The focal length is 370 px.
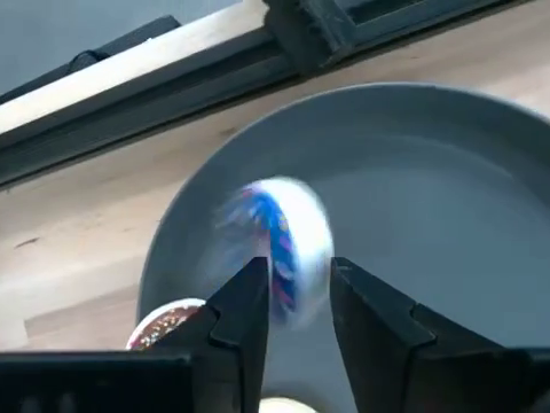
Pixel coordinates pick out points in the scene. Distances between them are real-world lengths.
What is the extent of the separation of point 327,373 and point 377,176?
0.083 metres

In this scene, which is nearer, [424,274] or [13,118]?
[424,274]

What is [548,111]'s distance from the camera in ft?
0.448

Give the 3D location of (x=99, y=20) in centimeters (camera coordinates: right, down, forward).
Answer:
(-9.6, -10.2, 20.0)

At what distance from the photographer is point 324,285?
122 mm

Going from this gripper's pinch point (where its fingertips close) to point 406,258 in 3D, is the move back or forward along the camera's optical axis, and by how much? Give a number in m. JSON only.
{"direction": "forward", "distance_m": 0.037}

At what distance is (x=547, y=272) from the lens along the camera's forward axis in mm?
134

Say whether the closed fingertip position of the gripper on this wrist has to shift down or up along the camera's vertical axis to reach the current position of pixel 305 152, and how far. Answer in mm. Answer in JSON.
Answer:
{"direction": "up", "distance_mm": 39}

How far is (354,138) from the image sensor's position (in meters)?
0.136

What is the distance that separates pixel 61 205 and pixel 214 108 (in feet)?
0.315

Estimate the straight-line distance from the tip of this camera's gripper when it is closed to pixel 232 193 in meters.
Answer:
0.052

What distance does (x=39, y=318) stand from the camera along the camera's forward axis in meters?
0.193

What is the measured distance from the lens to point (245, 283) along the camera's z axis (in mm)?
84

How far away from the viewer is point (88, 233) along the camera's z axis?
0.603 feet

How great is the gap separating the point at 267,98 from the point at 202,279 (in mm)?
85

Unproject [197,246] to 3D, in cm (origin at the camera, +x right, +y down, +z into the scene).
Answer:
(-3.5, 1.8, 16.7)

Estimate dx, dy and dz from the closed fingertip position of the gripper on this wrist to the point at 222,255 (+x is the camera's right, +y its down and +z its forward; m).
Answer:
(-0.030, 0.002, 0.049)

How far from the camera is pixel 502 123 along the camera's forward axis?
0.414 ft

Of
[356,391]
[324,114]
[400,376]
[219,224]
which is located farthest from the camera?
[219,224]

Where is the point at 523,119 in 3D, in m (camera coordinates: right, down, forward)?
(0.083, -0.029, 0.125)

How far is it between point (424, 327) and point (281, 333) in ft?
0.326

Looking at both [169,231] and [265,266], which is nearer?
[265,266]

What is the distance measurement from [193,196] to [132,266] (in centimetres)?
5.5

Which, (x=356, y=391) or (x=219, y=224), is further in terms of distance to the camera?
(x=219, y=224)

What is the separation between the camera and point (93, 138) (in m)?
0.173

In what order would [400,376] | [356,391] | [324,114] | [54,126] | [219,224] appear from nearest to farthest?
[400,376], [356,391], [324,114], [219,224], [54,126]

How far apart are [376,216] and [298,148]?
41 mm
